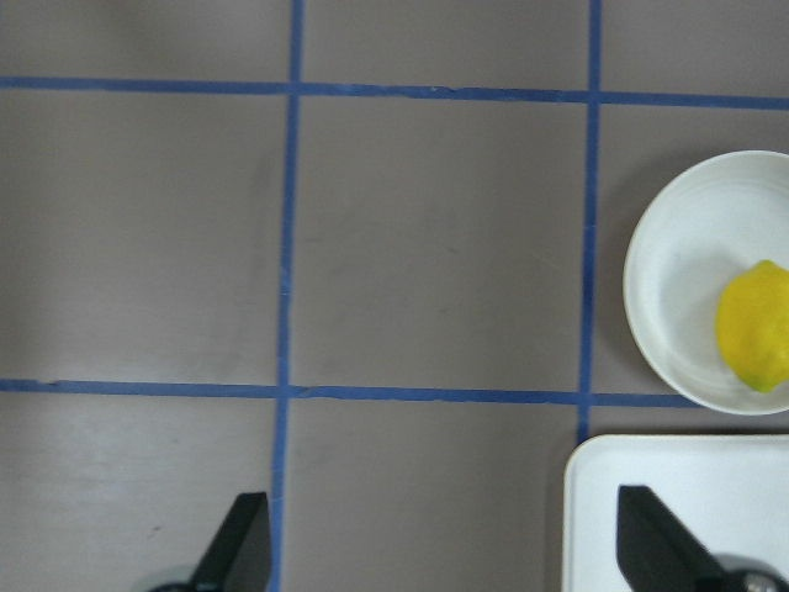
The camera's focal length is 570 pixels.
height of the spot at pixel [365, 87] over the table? 0.0 cm
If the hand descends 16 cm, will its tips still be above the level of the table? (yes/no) yes
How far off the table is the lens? 44.8 cm
